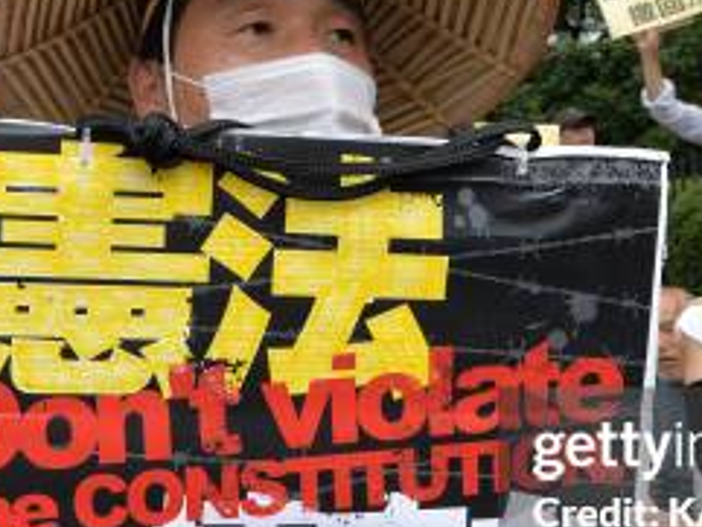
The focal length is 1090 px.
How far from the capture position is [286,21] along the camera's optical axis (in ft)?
5.13

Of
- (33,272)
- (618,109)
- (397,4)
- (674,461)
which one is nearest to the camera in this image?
(33,272)

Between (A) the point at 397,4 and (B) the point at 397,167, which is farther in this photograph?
(A) the point at 397,4

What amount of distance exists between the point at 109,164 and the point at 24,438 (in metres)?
0.31

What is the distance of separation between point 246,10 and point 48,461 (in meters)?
0.72

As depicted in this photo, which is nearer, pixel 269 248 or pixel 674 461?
pixel 269 248

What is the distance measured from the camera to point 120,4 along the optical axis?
183 centimetres

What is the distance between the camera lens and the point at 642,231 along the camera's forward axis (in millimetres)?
1252

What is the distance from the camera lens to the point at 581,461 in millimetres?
1246

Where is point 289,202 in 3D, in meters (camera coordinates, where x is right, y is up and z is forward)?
(-0.07, 0.07, 1.21)

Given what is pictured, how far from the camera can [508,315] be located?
4.07ft

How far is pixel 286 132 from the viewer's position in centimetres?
133

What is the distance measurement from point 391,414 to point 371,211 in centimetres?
23

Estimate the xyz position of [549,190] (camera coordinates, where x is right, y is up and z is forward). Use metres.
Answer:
(0.23, 0.08, 1.25)

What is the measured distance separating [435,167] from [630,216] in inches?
9.2

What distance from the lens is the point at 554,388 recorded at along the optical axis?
4.10 feet

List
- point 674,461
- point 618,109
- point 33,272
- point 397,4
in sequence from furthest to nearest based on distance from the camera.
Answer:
point 618,109 → point 397,4 → point 674,461 → point 33,272

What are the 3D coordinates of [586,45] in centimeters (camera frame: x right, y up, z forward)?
(311, 287, 1449)

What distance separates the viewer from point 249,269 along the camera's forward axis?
1199 millimetres

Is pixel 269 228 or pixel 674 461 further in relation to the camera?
pixel 674 461

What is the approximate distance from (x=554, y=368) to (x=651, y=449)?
157 millimetres

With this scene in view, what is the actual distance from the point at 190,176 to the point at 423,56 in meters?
0.88

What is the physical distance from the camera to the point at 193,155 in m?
1.18
